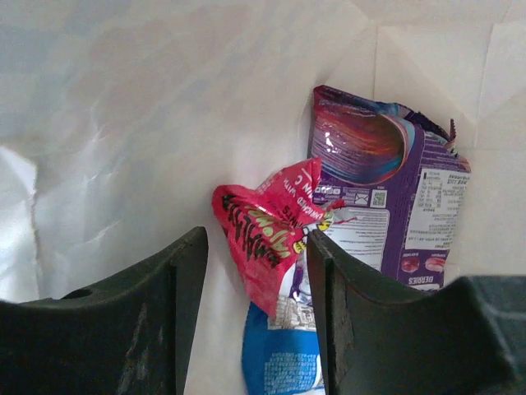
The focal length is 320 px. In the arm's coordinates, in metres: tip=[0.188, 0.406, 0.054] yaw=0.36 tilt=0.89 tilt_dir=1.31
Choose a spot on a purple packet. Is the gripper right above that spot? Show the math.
Purple packet: pixel (382, 197)
Going straight down, the gripper lands at: (255, 228)
Gap right in the picture ≈ 0.105 m
Gap up in the picture ≈ 0.001 m
Picture right, in the arm's axes = (cos(yaw), sin(yaw)) = (cos(0.36), sin(0.36)) = (0.936, 0.352)
Picture up, in the arm's axes = (-sin(yaw), cos(yaw)) = (-0.352, 0.936)
Move = gap right · picture right + gap up · picture up = 0.105 · (0.936, 0.352) + 0.001 · (-0.352, 0.936) = (0.098, 0.038) m
New position = tip + move = (0.188, 0.406) + (0.098, 0.038) = (0.286, 0.444) m
Length of the move = √(0.098² + 0.038²) = 0.105 m
Lined up (within 0.02 m)? 0.105 ≥ 0.02, so no
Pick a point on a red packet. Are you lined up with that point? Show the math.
Red packet: pixel (266, 227)
Going straight down, the gripper lands at: (255, 228)
Gap right in the picture ≈ 0.004 m
Gap up in the picture ≈ 0.000 m
Picture right, in the arm's axes = (cos(yaw), sin(yaw)) = (cos(0.36), sin(0.36)) = (0.936, 0.352)
Picture up, in the arm's axes = (-sin(yaw), cos(yaw)) = (-0.352, 0.936)
Move = gap right · picture right + gap up · picture up = 0.004 · (0.936, 0.352) + 0.000 · (-0.352, 0.936) = (0.004, 0.001) m
New position = tip + move = (0.188, 0.406) + (0.004, 0.001) = (0.192, 0.407) m
Length of the move = √(0.004² + 0.001²) = 0.004 m
Lined up (within 0.02 m)? 0.004 < 0.02, so yes
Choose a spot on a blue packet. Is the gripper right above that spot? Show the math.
Blue packet: pixel (280, 350)
Going straight down, the gripper lands at: (255, 228)
Gap right in the picture ≈ 0.023 m
Gap up in the picture ≈ -0.081 m
Picture right, in the arm's axes = (cos(yaw), sin(yaw)) = (cos(0.36), sin(0.36)) = (0.936, 0.352)
Picture up, in the arm's axes = (-sin(yaw), cos(yaw)) = (-0.352, 0.936)
Move = gap right · picture right + gap up · picture up = 0.023 · (0.936, 0.352) + (-0.081) · (-0.352, 0.936) = (0.050, -0.068) m
New position = tip + move = (0.188, 0.406) + (0.050, -0.068) = (0.238, 0.338) m
Length of the move = √(0.050² + (-0.068)²) = 0.084 m
Lined up (within 0.02 m)? 0.084 ≥ 0.02, so no
